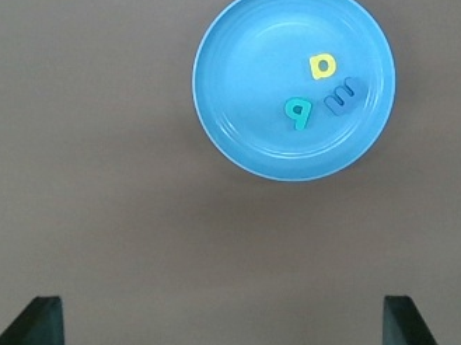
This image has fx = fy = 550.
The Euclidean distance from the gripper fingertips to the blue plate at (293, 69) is 39.2 centimetres.
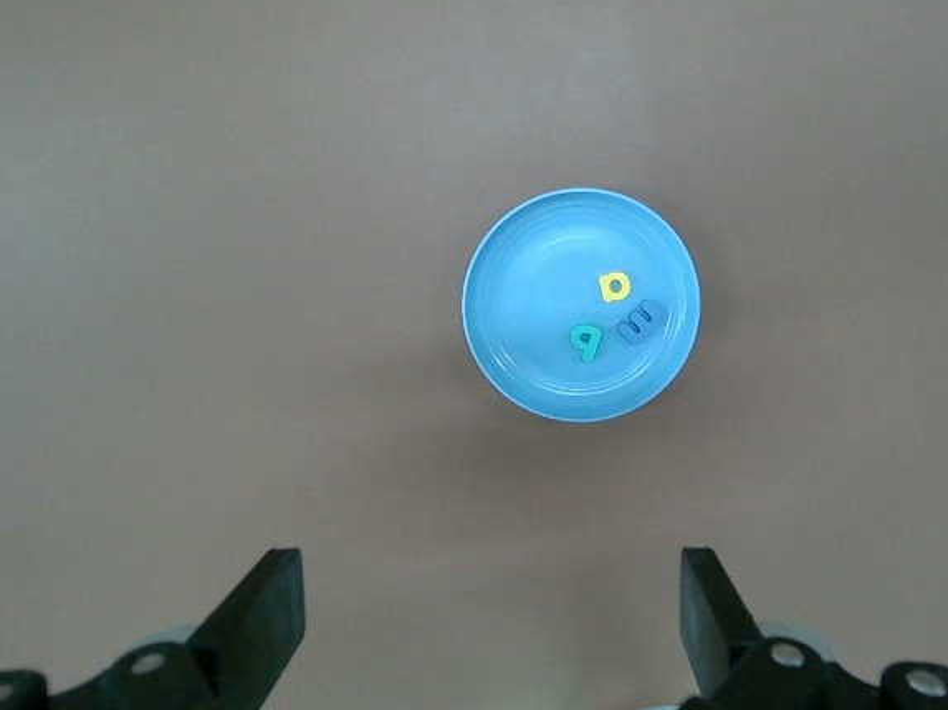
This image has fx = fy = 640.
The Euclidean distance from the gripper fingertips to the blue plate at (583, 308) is 39.4 centimetres.
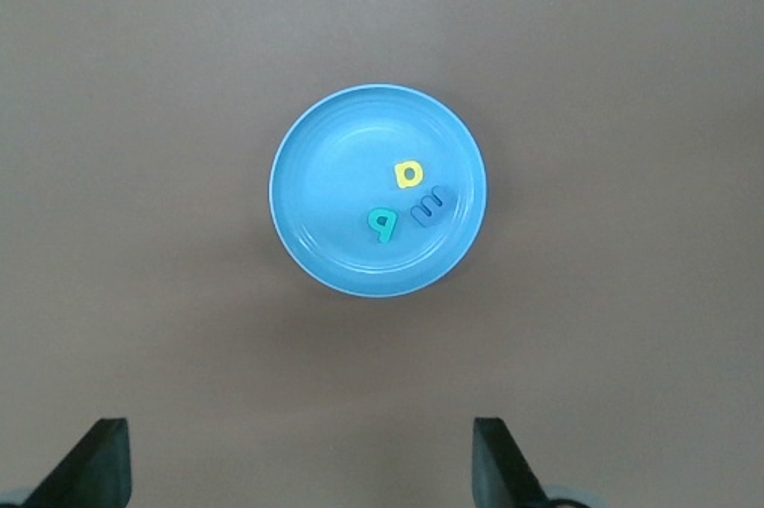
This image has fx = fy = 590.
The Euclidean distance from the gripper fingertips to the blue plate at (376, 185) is 39.2 centimetres.
